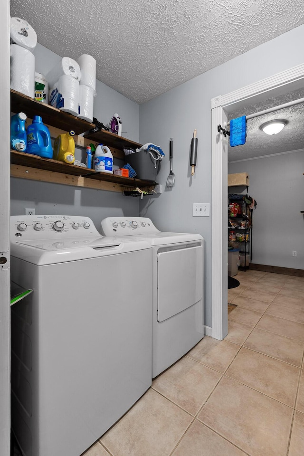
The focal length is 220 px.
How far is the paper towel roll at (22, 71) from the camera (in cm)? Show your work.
Edges: (22, 47), (22, 94)
Physical size: about 27.8 cm
Size in pixels = 94 - 47 = 47 px
Depth = focal length * physical size / size in pixels = 220 * 27.8 / 47 = 130.1 cm
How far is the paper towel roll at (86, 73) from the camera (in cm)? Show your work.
Edges: (82, 54), (94, 92)
Physical size: about 29.7 cm
Size in pixels = sqrt((94 - 82)^2 + (92 - 54)^2) = 40 px
Depth = focal length * physical size / size in pixels = 220 * 29.7 / 40 = 163.3 cm
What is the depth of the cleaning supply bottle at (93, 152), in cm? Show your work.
Edges: (91, 143), (93, 168)
Physical size: about 22.7 cm
Size in pixels = sqrt((93 - 91)^2 + (168 - 143)^2) = 25 px
Depth = focal length * physical size / size in pixels = 220 * 22.7 / 25 = 199.8 cm
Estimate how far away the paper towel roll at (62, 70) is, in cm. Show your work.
Edges: (46, 75), (80, 69)
Physical size: about 24.1 cm
Size in pixels = sqrt((80 - 46)^2 + (75 - 69)^2) = 35 px
Depth = focal length * physical size / size in pixels = 220 * 24.1 / 35 = 151.5 cm
